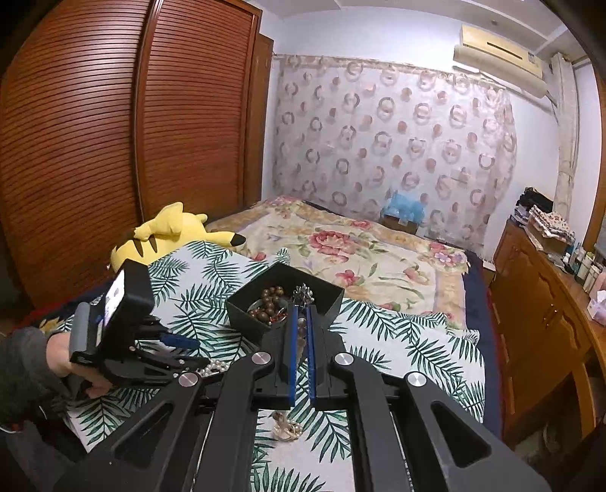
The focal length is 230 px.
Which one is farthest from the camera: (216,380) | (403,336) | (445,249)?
(445,249)

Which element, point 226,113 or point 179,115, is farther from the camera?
point 226,113

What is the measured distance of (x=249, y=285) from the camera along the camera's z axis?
348 mm

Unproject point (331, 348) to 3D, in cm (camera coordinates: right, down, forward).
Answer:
(1.2, 3.7, 8.8)

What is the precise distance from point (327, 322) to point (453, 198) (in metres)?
1.92

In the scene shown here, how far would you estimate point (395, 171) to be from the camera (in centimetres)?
183.5

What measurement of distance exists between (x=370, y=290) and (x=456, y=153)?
153.5 cm

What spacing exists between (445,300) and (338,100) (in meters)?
1.85

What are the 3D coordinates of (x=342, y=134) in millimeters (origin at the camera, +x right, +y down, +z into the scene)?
(371, -1092, 1890)

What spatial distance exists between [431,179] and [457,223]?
0.45 metres

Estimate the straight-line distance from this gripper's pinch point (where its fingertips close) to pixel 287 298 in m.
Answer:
0.27

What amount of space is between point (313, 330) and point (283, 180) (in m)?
2.44

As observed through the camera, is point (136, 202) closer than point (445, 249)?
Yes

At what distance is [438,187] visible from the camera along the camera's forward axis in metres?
1.70

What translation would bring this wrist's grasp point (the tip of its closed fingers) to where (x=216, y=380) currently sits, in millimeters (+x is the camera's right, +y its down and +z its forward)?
(-31, 8, -59)

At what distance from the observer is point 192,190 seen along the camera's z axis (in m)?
1.11

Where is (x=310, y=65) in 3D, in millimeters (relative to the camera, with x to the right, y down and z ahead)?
(78, -1819, 1691)

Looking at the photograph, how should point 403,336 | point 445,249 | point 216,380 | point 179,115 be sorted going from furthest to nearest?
point 445,249
point 179,115
point 403,336
point 216,380

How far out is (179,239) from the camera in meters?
0.76

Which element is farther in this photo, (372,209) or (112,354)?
(372,209)

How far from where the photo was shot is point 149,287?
0.607ft

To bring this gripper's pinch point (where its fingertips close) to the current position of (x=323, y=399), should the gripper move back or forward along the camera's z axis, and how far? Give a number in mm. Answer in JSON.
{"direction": "back", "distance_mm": 63}

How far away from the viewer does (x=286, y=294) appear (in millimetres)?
403

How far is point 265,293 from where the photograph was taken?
1.218 feet

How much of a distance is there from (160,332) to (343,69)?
2.30 meters

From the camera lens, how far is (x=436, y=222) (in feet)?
5.93

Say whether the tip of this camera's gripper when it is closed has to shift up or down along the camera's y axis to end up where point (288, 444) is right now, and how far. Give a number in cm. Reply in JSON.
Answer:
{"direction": "down", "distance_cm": 17.3}
